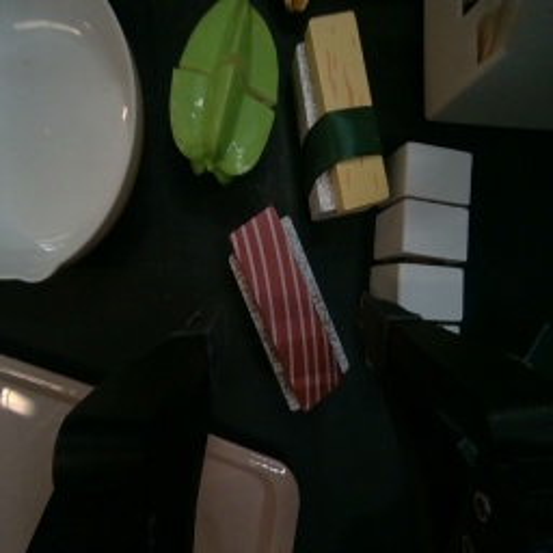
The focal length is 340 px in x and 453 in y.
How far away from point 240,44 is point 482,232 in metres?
0.175

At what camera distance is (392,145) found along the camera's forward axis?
214 mm

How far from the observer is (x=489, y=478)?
7.3 cm

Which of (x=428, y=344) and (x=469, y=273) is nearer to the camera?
(x=428, y=344)

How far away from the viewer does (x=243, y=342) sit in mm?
195

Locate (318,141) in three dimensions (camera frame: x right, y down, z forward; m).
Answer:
(0.022, -0.055, 0.185)

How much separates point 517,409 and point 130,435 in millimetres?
83

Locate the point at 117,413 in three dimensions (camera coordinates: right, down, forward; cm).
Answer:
(-3.6, 2.3, 7.5)

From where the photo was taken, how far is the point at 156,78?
0.193 metres

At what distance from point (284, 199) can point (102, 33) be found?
114 mm

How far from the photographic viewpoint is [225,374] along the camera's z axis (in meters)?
0.193

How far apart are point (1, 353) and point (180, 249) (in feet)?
0.318

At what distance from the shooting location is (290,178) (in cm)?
20.4

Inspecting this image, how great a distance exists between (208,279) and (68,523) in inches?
5.19

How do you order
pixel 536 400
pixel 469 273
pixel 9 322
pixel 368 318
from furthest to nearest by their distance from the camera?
pixel 469 273 > pixel 9 322 > pixel 368 318 > pixel 536 400

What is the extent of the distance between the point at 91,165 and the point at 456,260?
19.8 cm

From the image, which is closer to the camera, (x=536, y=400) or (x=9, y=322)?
(x=536, y=400)

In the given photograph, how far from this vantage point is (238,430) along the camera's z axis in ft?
0.633

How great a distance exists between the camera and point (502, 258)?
22.3cm

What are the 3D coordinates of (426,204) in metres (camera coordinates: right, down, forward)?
(0.080, -0.029, 0.182)

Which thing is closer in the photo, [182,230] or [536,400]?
[536,400]

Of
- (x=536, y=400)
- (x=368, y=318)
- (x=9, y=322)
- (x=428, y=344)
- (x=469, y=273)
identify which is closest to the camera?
(x=536, y=400)

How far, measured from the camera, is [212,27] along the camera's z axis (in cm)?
16.2
